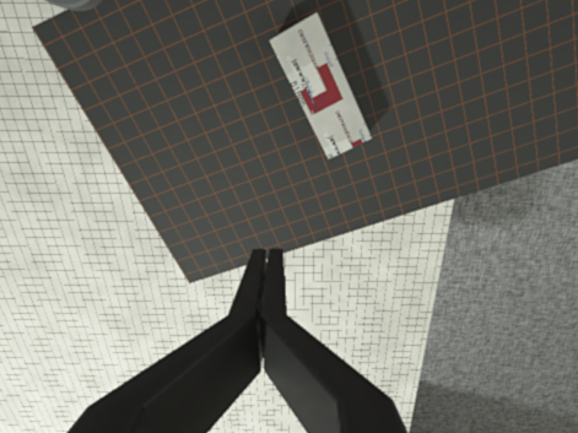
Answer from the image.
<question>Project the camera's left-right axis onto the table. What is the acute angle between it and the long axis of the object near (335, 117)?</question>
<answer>62 deg.</answer>
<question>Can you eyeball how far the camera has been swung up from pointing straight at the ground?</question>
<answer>25 deg.</answer>
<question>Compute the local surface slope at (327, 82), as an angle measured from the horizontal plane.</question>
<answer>0 deg.</answer>
